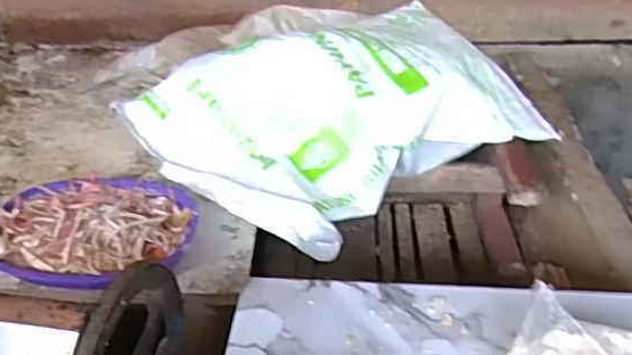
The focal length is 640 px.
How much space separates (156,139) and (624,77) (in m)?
1.175

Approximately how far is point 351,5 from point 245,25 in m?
0.259

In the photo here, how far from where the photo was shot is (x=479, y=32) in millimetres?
1612

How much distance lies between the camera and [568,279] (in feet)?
3.635

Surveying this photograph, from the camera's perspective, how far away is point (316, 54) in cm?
109.0

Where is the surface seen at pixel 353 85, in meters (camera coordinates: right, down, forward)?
(0.062, -0.149, 1.042)

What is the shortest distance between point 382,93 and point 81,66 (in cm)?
75.9

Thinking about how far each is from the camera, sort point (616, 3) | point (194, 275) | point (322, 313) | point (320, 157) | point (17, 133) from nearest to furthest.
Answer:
point (322, 313), point (194, 275), point (320, 157), point (17, 133), point (616, 3)

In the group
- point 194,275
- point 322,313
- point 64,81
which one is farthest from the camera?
point 64,81

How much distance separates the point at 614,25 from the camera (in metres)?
1.609

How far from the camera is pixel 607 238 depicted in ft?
3.352

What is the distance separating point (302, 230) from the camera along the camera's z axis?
96.6 cm

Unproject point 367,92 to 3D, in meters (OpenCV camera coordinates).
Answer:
(0.084, -0.139, 1.044)

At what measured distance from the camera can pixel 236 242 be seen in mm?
1009

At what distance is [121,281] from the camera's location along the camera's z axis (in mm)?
495

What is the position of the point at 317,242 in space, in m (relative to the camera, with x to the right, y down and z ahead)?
(0.002, 0.099, 0.965)

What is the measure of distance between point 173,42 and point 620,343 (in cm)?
112.9

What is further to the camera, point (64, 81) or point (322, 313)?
point (64, 81)

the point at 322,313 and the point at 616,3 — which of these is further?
the point at 616,3

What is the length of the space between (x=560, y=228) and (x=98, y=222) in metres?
0.785

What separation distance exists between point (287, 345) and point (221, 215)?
0.497 m

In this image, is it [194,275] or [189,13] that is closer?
[194,275]

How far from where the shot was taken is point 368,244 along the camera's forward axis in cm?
124.6
